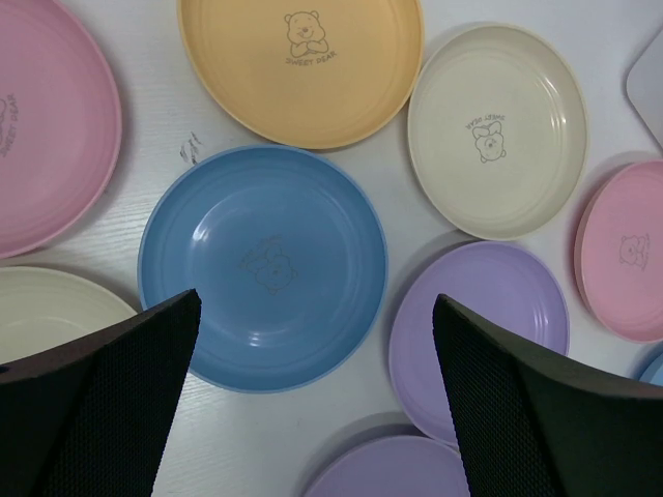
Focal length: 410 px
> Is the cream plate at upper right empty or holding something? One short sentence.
It's empty.
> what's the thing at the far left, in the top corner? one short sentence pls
It's a pink plate with a bear print on it.
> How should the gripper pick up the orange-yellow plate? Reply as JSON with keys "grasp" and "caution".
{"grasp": "pinch the raised rim with one finger inside and one outside", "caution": "avoid bumping the neighbouring plates"}
> Guess how far pixel (304, 239) is from the lens. I need it in meters. Number only.
0.350
